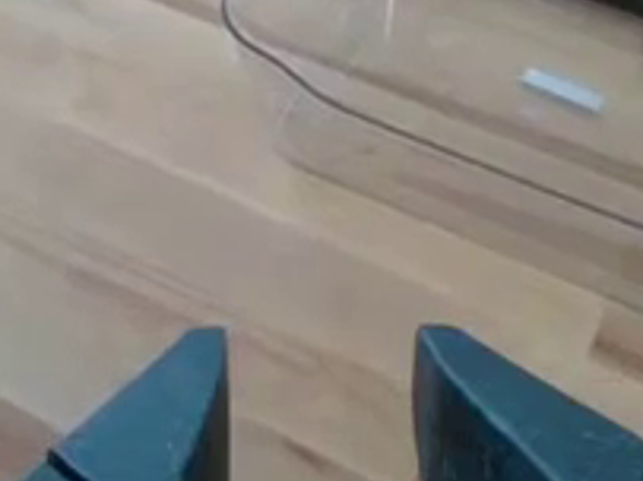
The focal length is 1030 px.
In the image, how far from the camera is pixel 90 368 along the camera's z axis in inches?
18.34

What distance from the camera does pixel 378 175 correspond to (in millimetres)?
502

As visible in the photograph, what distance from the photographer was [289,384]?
459 millimetres

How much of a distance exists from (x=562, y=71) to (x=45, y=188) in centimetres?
26.5

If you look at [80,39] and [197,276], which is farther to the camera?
[80,39]

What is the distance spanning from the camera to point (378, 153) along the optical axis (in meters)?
0.508

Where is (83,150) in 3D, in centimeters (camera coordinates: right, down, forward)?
(-12.2, -4.6, 51.5)

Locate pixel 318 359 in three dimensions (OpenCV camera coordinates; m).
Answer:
(-0.003, 0.053, 0.464)

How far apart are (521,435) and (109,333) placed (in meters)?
0.409

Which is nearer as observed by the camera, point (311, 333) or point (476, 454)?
point (476, 454)

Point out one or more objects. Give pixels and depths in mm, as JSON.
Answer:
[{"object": "basket", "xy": [597, 96], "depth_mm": 515}]

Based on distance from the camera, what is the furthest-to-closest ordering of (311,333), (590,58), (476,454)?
(590,58) → (311,333) → (476,454)

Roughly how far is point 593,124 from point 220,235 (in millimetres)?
189

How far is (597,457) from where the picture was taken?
0.077 meters

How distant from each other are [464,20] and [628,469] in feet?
1.587

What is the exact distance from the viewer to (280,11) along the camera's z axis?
0.546m

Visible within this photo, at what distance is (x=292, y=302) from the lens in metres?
0.476

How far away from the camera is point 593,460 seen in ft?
0.251
